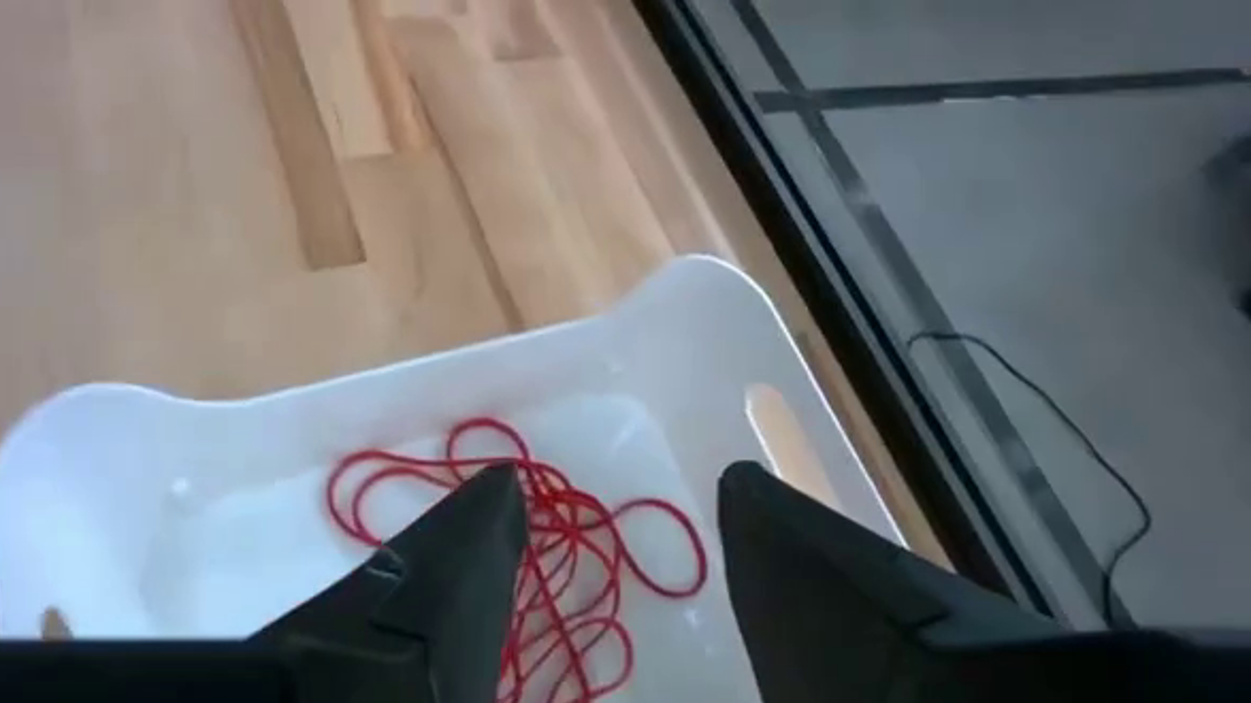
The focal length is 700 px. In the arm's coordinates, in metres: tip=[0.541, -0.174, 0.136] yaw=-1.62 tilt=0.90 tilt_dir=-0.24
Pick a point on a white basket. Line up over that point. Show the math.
White basket: pixel (158, 531)
Spot straight below the gripper: (503, 637)
Gap right in the picture ≈ -0.104 m
Gap up in the picture ≈ 0.023 m
Picture right, in the arm's axes = (cos(yaw), sin(yaw)) = (cos(-1.62), sin(-1.62)) = (-0.049, -0.999)
Picture up, in the arm's axes = (-sin(yaw), cos(yaw)) = (0.999, -0.049)
Move = gap right · picture right + gap up · picture up = -0.104 · (-0.049, -0.999) + 0.023 · (0.999, -0.049) = (0.028, 0.103) m
New position = tip + move = (0.541, -0.174) + (0.028, 0.103) = (0.569, -0.071) m
Length of the move = √(0.028² + 0.103²) = 0.107 m
Already lined up (within 0.02 m)? 0.107 ≥ 0.02, so no
